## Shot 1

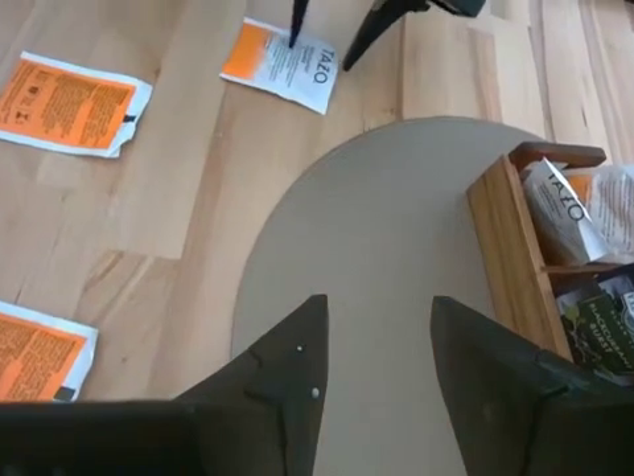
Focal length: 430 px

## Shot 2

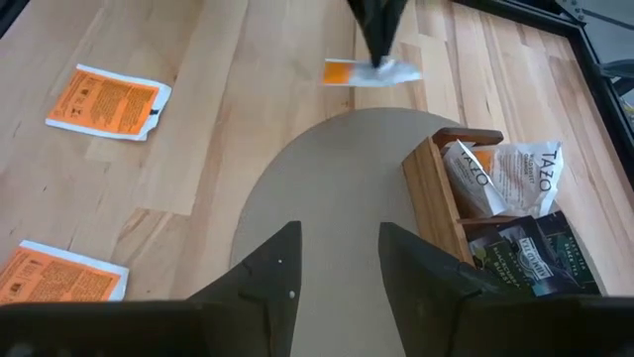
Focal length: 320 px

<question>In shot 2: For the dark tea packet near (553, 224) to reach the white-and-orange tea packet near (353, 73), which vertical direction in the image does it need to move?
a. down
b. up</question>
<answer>b</answer>
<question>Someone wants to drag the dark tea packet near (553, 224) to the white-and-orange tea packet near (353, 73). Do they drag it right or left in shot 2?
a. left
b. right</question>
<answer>a</answer>
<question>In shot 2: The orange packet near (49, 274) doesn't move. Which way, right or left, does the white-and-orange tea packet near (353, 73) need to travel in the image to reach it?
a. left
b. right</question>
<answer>a</answer>
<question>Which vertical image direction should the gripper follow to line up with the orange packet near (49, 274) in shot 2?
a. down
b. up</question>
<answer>a</answer>
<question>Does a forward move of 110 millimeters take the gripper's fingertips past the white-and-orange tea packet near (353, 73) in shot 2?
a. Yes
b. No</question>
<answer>b</answer>
